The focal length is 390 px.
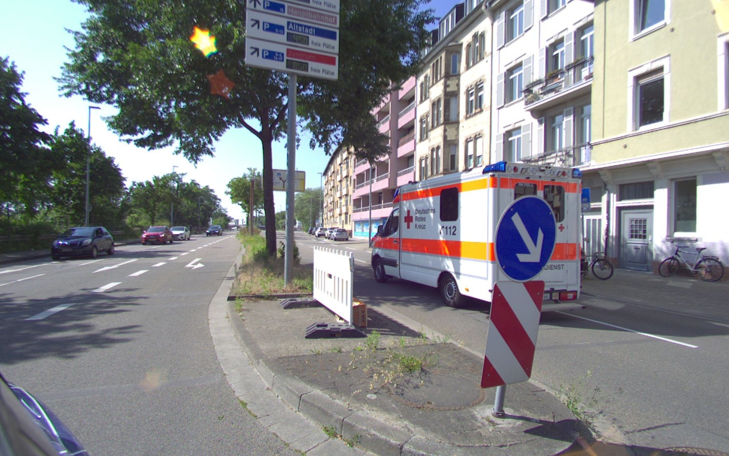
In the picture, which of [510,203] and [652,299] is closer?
[510,203]

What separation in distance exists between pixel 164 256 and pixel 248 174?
33.0 meters

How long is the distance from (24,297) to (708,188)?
1930 centimetres

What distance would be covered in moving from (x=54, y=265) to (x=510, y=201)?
18.9 meters

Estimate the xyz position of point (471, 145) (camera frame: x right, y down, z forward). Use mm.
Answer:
(7064, -5304, 25900)

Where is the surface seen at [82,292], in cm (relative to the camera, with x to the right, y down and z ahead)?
(-674, 149, 920)

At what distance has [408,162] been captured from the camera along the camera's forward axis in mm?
38774

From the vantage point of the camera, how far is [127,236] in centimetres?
3886

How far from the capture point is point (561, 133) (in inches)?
807

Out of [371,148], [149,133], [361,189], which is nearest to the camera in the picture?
[149,133]

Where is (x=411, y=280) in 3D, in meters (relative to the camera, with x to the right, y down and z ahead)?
(1.12, 1.23, 9.42)

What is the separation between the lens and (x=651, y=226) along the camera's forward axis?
578 cm

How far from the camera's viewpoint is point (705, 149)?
1226 cm

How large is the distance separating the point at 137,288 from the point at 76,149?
64.7ft

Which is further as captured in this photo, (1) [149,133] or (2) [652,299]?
(1) [149,133]

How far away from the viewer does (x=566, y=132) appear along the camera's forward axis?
717 inches

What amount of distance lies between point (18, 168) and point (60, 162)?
2102 millimetres

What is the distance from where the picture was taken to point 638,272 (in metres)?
5.70

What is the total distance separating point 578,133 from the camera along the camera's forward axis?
17844 millimetres

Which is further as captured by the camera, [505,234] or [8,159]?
[8,159]

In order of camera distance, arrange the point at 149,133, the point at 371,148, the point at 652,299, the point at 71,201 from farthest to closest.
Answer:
the point at 71,201 → the point at 371,148 → the point at 149,133 → the point at 652,299

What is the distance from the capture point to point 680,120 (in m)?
12.9

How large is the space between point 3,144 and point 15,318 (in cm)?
2046
